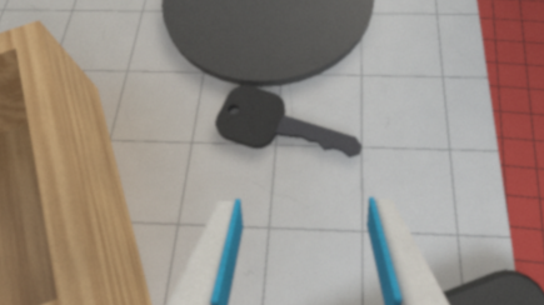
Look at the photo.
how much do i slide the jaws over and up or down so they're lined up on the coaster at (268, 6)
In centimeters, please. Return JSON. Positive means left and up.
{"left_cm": 1.4, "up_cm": 3.3}
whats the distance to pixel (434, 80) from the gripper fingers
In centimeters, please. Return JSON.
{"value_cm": 8.3}
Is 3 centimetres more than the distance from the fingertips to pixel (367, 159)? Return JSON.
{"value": false}
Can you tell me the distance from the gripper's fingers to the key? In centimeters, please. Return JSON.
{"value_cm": 5.3}
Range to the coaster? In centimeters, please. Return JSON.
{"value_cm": 16.4}
